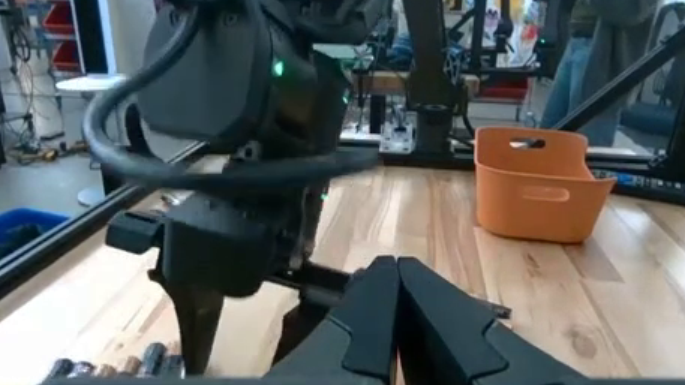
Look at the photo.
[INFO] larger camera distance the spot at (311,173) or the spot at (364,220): spot at (364,220)
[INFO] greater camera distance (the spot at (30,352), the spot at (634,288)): spot at (634,288)
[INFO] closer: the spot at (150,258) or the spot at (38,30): spot at (150,258)
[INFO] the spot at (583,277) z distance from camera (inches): 18
